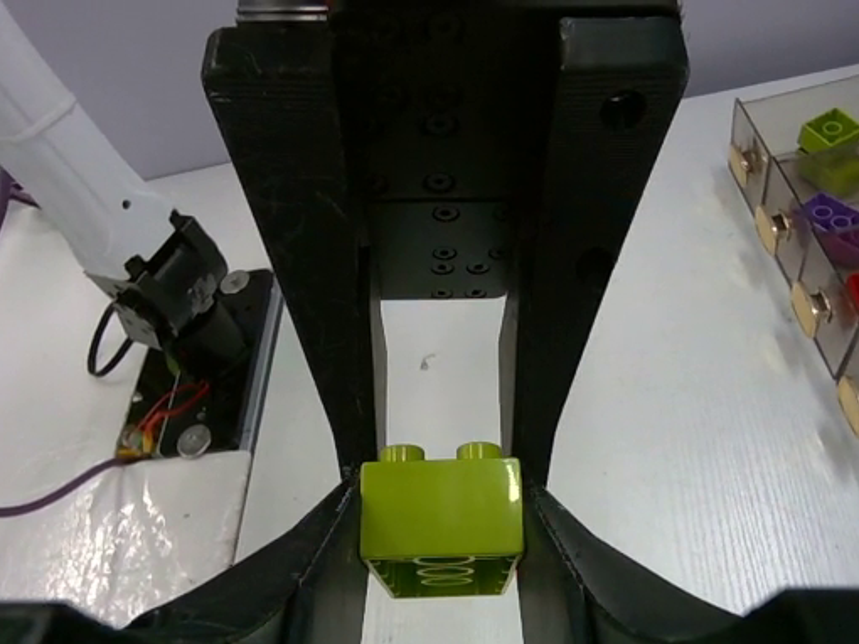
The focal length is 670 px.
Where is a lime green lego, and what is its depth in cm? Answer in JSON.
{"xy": [836, 127], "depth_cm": 51.1}
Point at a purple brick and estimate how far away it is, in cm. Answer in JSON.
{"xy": [849, 240], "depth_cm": 44.3}
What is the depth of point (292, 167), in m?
0.119
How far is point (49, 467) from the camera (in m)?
0.570
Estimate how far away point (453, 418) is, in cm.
50.0
